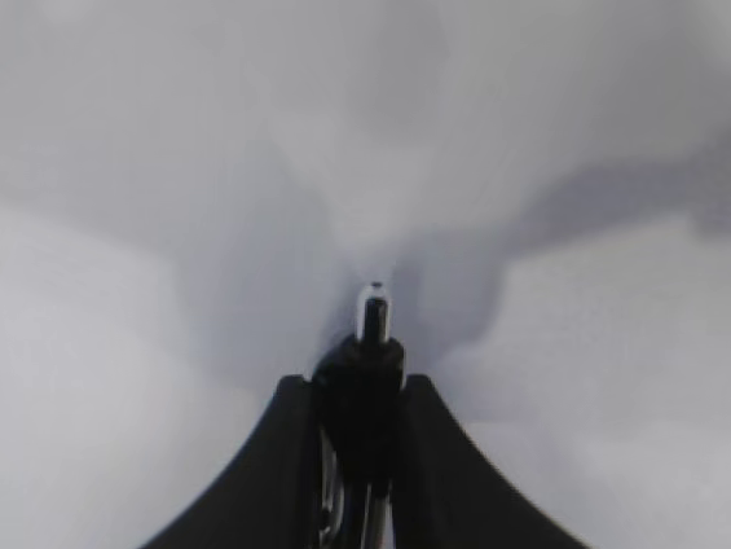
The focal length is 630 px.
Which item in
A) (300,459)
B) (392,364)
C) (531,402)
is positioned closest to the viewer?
(300,459)

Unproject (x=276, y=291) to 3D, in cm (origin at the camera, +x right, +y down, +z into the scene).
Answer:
(-1.7, 0.3, 12.1)

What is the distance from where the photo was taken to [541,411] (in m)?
0.131

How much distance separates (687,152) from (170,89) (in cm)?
8.8

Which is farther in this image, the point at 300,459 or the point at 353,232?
the point at 353,232

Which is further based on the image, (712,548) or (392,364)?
(712,548)

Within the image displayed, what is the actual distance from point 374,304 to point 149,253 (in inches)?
1.75

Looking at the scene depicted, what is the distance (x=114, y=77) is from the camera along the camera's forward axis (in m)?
0.106

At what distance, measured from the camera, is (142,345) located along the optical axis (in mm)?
126

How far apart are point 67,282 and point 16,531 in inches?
2.64

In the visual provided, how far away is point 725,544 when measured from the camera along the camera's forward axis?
0.143 m

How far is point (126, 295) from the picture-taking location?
122mm

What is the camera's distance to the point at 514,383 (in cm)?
12.8

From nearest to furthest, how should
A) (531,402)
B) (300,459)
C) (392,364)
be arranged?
(300,459)
(392,364)
(531,402)

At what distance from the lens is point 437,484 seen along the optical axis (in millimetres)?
81

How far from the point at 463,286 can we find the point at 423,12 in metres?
0.049

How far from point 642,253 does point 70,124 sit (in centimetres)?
10.4

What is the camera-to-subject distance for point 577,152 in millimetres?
109

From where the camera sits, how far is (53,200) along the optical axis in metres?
0.115

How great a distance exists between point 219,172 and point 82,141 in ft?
0.079

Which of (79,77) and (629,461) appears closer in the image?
(79,77)

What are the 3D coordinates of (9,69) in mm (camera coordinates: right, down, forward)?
(-60, -34, 106)

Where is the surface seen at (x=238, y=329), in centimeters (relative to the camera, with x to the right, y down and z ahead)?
(-2.5, 1.1, 12.5)
